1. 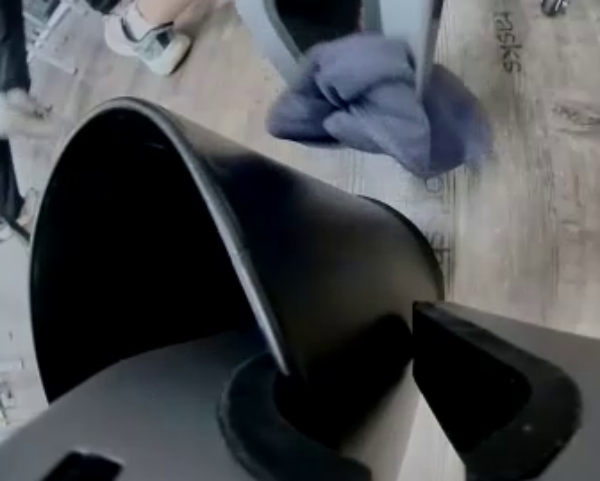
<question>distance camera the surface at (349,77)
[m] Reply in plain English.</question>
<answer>I'd say 0.083 m.</answer>
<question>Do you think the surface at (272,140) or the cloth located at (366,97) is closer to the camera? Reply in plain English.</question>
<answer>Closer: the cloth located at (366,97)</answer>
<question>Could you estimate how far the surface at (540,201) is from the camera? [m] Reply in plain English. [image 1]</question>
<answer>Around 0.195 m.</answer>
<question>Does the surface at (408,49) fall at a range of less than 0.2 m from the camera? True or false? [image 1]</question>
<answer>True.</answer>
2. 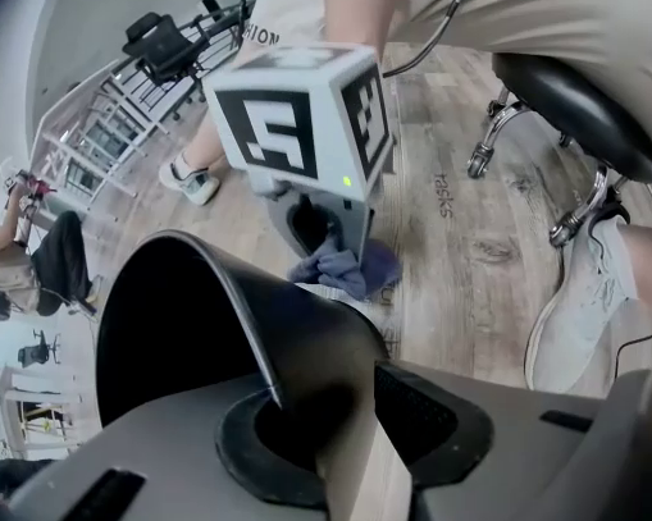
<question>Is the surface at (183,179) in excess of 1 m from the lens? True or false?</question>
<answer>False.</answer>
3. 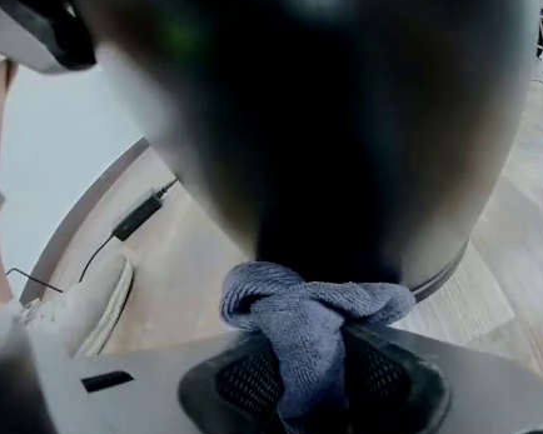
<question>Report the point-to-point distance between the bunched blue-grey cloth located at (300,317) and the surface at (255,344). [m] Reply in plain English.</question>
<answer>The distance is about 0.024 m.</answer>
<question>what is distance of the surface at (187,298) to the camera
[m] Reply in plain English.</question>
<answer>About 0.184 m.</answer>
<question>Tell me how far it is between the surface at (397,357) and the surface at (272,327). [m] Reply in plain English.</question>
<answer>Around 0.052 m, point to point.</answer>
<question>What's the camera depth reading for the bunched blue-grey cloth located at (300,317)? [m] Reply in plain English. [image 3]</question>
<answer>0.073 m from the camera.</answer>
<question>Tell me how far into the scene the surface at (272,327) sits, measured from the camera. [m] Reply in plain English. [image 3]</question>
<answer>Depth: 0.075 m.</answer>
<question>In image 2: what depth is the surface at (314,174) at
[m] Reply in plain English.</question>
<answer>It's 0.097 m away.</answer>
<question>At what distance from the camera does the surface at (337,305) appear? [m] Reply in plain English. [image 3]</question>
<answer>It's roughly 0.078 m from the lens.</answer>
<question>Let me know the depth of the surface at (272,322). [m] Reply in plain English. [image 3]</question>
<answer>It's roughly 0.076 m from the lens.</answer>
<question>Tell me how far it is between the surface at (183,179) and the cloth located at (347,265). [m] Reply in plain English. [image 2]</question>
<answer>It's about 0.580 m.</answer>
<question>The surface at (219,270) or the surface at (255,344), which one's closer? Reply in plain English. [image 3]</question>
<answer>The surface at (255,344), I think.</answer>
